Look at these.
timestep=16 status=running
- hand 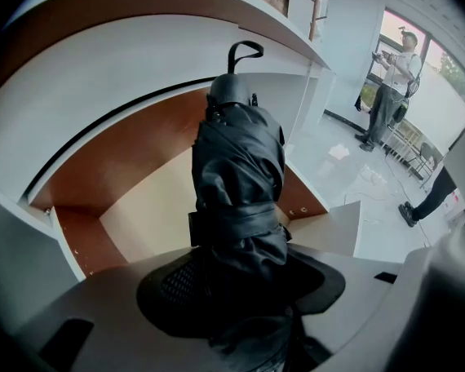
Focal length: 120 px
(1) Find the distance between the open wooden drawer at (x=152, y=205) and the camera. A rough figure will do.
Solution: 186 millimetres
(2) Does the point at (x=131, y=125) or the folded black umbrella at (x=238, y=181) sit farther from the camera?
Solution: The point at (x=131, y=125)
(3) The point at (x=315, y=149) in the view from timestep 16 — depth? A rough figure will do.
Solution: 1082 millimetres
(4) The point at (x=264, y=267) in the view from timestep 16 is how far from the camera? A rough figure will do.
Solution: 71 millimetres
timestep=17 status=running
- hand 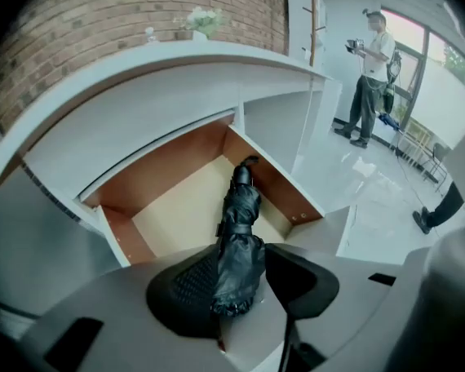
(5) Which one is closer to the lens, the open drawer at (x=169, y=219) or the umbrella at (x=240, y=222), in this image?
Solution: The umbrella
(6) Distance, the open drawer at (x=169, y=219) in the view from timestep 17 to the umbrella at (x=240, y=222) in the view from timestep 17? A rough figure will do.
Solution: 146 millimetres
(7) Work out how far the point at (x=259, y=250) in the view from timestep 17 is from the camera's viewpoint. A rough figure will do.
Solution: 183 millimetres
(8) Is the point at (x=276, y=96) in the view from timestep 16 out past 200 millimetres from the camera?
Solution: Yes
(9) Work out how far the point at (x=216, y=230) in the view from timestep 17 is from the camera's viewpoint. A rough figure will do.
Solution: 224 millimetres
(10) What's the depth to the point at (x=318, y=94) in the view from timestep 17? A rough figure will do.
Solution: 576 millimetres
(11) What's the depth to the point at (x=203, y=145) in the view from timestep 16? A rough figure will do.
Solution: 89 millimetres
